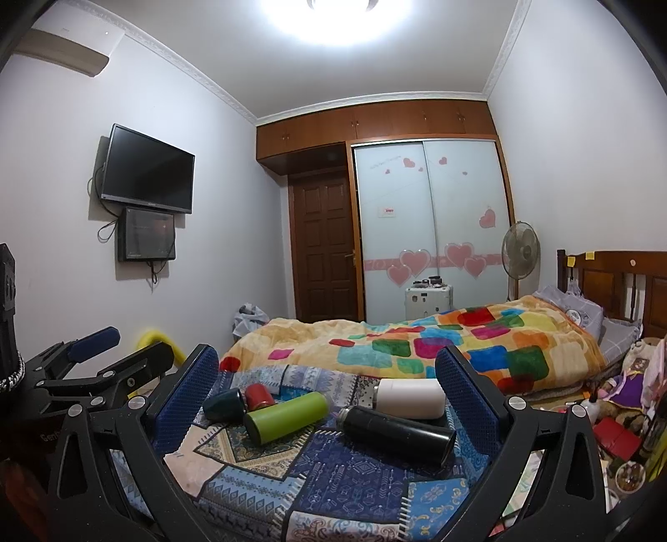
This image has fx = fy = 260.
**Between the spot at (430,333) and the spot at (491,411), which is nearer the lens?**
The spot at (491,411).

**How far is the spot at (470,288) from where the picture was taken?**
207 cm.

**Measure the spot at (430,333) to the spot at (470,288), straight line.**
140 cm.

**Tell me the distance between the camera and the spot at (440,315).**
122 cm.

